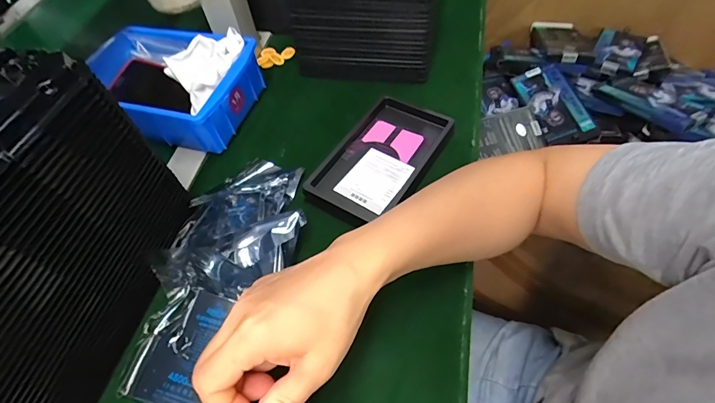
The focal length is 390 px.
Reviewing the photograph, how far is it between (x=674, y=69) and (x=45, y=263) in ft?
3.336

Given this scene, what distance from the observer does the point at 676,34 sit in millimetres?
827

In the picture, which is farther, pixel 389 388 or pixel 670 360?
pixel 389 388

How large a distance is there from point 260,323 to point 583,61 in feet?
2.771

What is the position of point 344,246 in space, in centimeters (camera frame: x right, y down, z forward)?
(-0.9, 3.1, 26.2)

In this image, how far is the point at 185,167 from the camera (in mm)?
439

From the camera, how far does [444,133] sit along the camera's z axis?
0.420 m

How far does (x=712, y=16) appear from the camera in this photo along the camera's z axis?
77.1 centimetres

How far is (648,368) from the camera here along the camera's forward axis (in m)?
0.241

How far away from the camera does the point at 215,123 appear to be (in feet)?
1.367

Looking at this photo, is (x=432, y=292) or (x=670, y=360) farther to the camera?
(x=432, y=292)

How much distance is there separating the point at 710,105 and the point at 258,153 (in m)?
0.776

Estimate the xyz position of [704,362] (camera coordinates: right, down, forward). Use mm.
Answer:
(187, 86, 208)

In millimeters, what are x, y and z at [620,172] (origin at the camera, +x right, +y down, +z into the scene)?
(182, -20, 268)

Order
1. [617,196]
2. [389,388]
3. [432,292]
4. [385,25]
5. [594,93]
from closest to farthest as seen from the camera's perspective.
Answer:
1. [617,196]
2. [389,388]
3. [432,292]
4. [385,25]
5. [594,93]

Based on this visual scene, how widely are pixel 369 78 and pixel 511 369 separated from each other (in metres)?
0.416

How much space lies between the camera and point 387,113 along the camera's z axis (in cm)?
46.3

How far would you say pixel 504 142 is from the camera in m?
0.736

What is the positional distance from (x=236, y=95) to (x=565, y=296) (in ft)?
1.635

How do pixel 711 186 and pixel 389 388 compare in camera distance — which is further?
pixel 389 388

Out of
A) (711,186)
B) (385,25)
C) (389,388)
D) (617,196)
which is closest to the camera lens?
(711,186)

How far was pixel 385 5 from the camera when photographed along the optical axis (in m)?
0.417

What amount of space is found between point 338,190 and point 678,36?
90.5 centimetres
